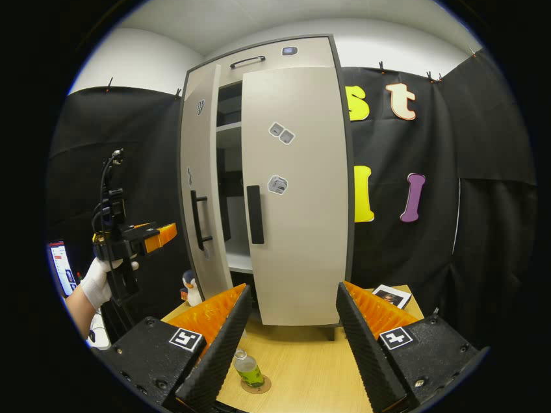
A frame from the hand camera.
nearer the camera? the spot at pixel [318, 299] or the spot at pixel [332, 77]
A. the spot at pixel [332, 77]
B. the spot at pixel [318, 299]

A

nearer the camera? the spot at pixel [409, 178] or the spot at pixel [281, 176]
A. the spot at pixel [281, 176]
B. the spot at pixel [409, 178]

A

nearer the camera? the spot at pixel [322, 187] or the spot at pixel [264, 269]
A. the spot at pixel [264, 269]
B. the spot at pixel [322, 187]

B

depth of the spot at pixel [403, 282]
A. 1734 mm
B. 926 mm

B

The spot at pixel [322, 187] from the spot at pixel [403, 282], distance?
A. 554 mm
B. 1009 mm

B

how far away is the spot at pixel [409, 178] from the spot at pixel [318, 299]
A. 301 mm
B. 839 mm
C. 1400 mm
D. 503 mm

B

